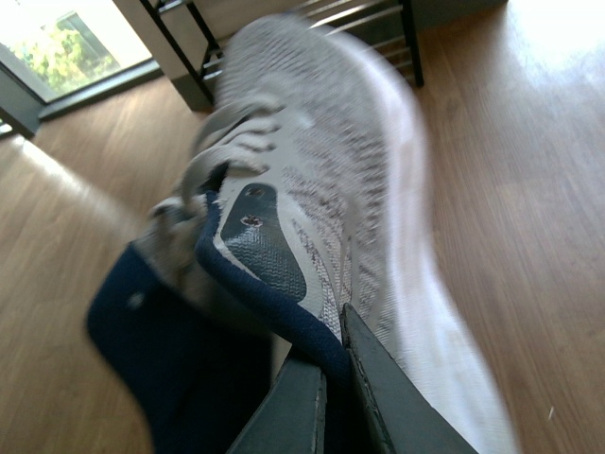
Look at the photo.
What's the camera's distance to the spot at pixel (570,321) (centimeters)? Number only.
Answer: 51.9
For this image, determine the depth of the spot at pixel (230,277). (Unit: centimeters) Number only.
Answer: 8.4
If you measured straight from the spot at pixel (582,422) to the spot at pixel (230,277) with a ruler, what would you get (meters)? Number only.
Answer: 0.559
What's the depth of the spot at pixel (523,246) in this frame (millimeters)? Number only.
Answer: 593
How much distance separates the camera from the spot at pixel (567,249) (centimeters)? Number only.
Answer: 56.8
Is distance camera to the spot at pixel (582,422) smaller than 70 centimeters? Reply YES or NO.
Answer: YES
